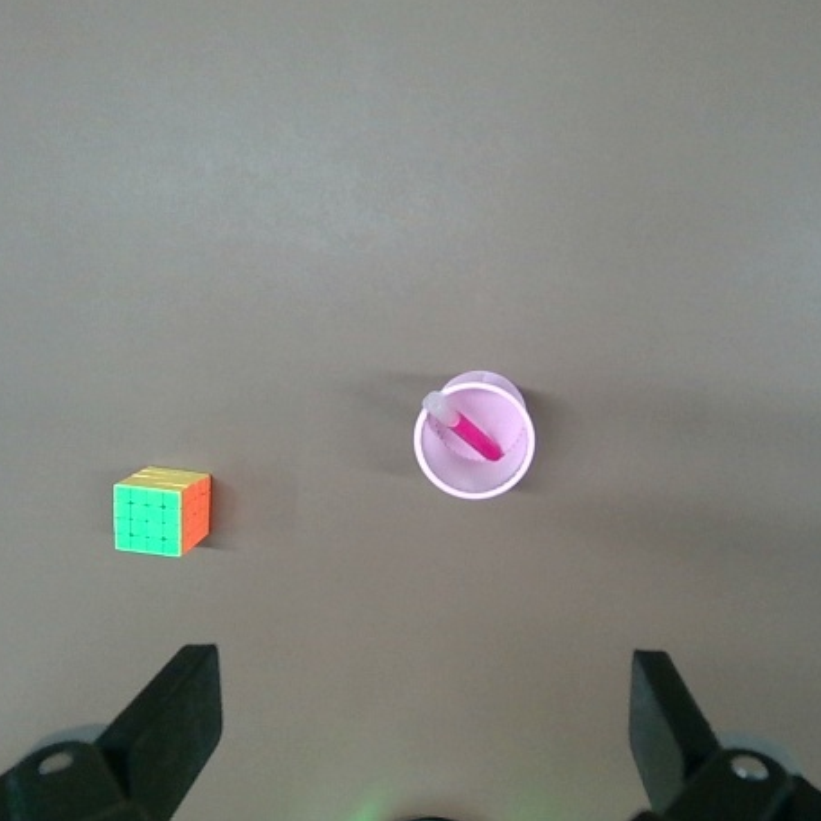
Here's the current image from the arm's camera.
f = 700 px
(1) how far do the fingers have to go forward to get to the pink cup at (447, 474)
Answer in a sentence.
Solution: The pink cup at (447, 474) lies ahead of the gripper tips, along the gripper axis, by 391 millimeters.
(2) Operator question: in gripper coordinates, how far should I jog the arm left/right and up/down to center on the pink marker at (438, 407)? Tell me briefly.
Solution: You'd move 13 millimeters to the left and 47 millimeters up.
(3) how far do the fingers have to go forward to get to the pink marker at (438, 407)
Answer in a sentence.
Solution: The pink marker at (438, 407) lies ahead of the gripper tips, along the gripper axis, by 349 millimeters.
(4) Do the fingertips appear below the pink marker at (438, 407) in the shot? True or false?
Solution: True.
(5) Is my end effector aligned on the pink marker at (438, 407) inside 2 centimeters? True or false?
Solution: false
